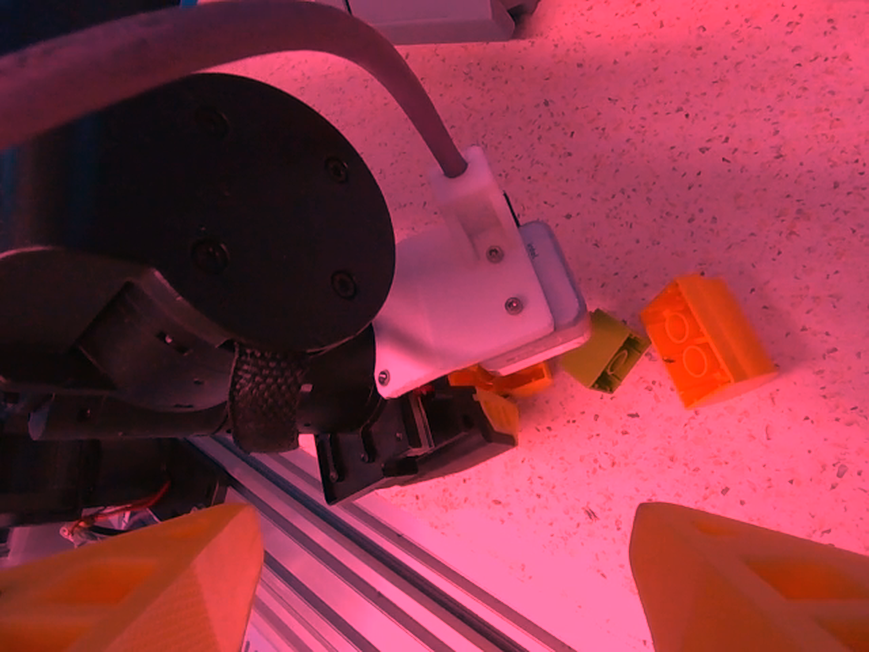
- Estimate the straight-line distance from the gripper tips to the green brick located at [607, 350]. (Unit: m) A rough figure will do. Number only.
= 0.16
